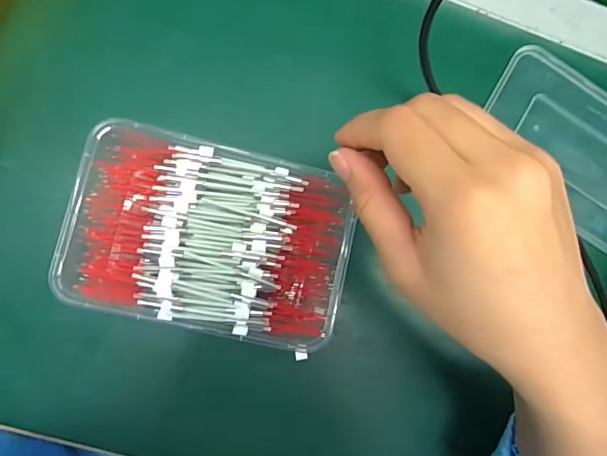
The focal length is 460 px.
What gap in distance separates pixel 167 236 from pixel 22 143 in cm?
14.4

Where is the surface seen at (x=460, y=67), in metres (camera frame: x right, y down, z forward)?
(0.125, -0.128, 0.368)

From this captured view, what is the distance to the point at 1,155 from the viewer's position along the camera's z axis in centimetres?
31.7

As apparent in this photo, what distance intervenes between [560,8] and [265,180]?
293 millimetres

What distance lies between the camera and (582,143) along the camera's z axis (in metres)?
0.375

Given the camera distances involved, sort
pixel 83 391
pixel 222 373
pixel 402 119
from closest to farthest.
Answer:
pixel 402 119 < pixel 83 391 < pixel 222 373

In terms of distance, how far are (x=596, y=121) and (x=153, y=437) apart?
42.6cm

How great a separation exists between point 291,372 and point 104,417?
0.137 metres

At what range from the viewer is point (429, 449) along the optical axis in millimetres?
344

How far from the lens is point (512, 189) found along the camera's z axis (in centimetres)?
15.4

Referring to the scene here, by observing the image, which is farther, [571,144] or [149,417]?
[571,144]

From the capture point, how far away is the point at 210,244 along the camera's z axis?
27.6cm

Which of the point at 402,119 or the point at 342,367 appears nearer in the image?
the point at 402,119

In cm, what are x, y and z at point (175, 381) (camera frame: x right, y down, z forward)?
(-9.6, 11.5, 34.5)

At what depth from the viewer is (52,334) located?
308 mm

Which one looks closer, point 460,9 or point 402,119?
point 402,119

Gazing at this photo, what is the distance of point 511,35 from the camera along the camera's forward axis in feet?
1.229

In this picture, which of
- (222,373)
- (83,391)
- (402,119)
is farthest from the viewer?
(222,373)

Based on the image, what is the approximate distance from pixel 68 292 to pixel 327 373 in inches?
7.85

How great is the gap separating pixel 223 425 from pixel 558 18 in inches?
16.72

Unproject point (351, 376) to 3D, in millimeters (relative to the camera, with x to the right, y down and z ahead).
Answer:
(38, 117, 362)

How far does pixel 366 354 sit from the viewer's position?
0.360 meters

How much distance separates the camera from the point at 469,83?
14.51 inches
